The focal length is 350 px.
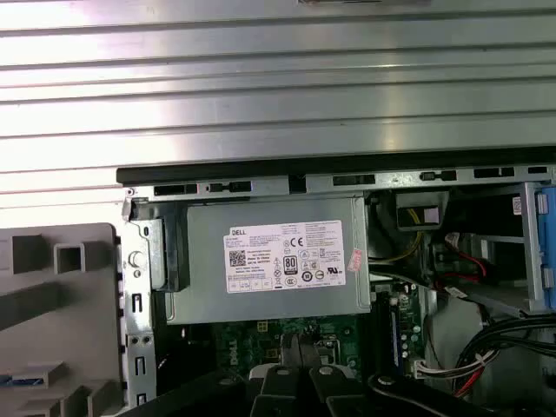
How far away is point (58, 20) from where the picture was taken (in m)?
0.38

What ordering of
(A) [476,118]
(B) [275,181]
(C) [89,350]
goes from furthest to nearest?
(A) [476,118] → (C) [89,350] → (B) [275,181]

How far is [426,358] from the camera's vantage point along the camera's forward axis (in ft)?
1.18

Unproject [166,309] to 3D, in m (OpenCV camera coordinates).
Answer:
(-0.071, 0.062, 0.221)

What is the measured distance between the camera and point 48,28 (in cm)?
38.3

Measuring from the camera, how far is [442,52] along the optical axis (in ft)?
1.28

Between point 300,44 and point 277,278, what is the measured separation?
285 mm

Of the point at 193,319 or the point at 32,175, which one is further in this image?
the point at 32,175

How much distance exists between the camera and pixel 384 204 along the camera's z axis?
38.0 centimetres

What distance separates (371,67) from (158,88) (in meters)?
0.24

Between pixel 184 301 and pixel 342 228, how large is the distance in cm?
11.3

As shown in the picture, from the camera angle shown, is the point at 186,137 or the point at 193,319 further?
the point at 186,137

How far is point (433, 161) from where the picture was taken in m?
0.22

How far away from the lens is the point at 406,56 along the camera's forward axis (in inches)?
15.34

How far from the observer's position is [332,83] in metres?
0.39

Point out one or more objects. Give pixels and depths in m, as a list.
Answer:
- power supply [270,261]: 0.224 m

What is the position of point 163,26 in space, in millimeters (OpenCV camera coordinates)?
(-127, -211, 384)

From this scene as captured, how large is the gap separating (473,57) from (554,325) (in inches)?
11.56
